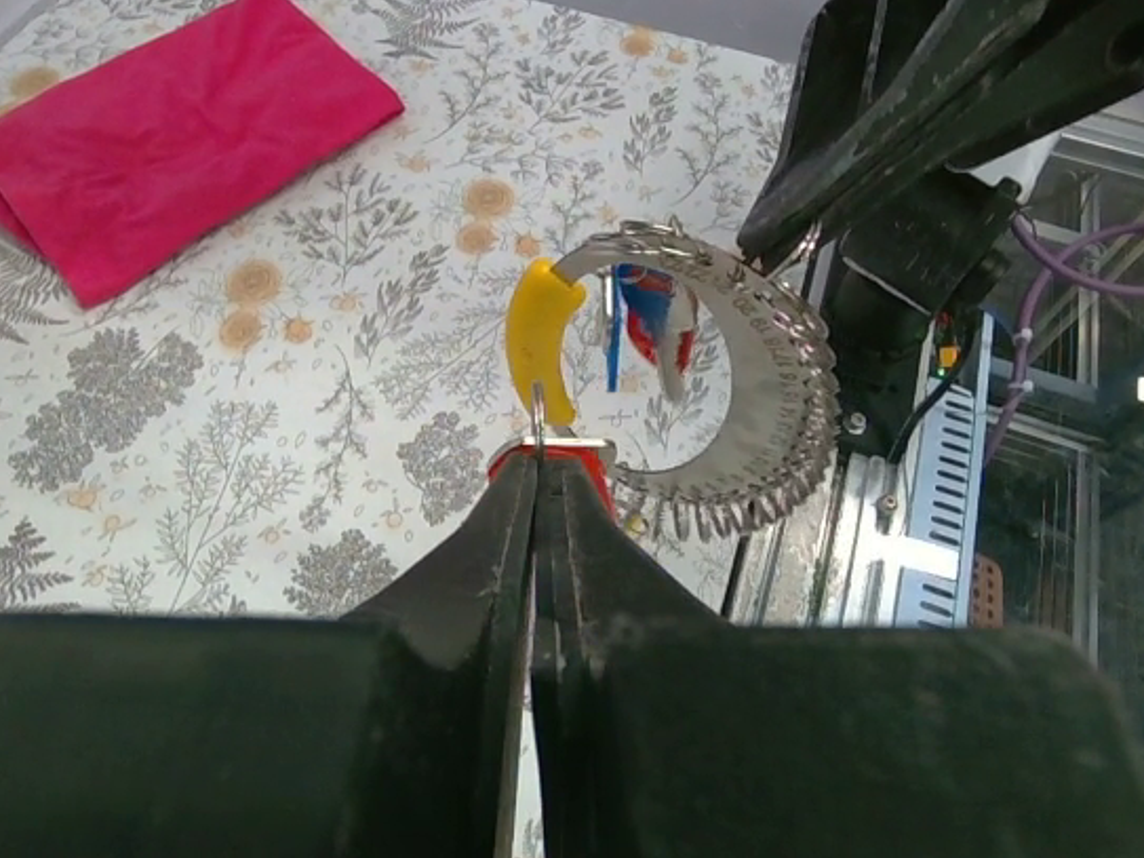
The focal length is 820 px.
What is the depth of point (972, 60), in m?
0.158
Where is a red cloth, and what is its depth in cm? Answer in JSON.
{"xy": [156, 146], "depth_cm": 61.7}
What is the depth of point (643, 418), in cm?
53.1
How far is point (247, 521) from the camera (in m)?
0.486
